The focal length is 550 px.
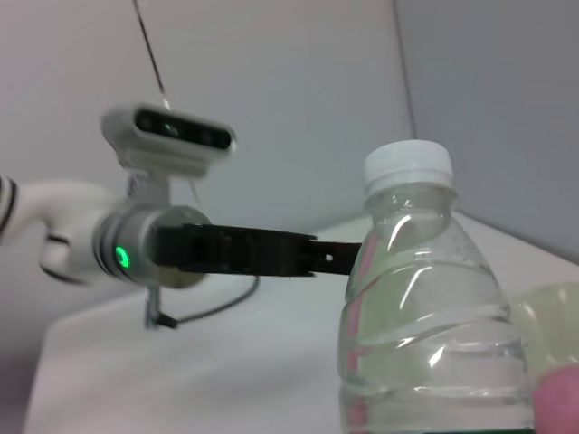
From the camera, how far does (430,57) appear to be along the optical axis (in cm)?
76.0

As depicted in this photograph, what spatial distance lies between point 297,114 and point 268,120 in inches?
1.78

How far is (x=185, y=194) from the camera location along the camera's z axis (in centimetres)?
82.6

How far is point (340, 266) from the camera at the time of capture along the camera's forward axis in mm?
352

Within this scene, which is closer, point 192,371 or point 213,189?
point 192,371

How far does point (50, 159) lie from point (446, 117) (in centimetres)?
54.4

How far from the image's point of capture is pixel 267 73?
796mm

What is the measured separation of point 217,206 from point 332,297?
274 mm

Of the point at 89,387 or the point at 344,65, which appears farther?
the point at 344,65

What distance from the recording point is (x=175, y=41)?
752 millimetres

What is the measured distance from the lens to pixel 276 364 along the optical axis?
553 mm

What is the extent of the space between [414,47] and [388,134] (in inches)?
5.45

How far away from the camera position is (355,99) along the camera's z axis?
2.750 ft

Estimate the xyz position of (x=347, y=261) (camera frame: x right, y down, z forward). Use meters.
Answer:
(0.033, 0.028, 0.350)

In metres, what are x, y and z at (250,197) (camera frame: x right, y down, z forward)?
(-0.071, -0.033, 0.848)

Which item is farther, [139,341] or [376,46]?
[376,46]

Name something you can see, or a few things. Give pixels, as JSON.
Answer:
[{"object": "bottle", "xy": [425, 308]}]

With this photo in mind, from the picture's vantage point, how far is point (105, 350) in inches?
25.89
